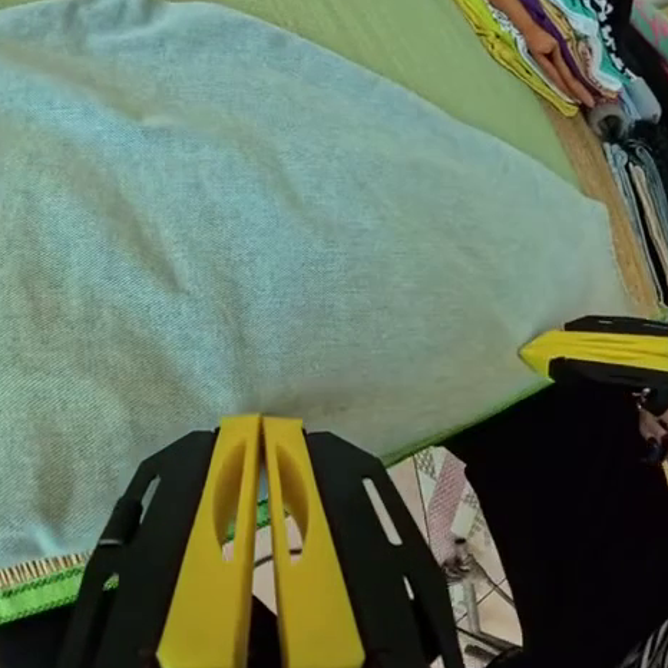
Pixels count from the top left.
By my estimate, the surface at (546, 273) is 0.437 meters from the camera.
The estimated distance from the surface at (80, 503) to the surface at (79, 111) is 0.242 meters.
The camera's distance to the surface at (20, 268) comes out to 0.169 meters.
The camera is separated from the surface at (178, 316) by 0.212 meters.
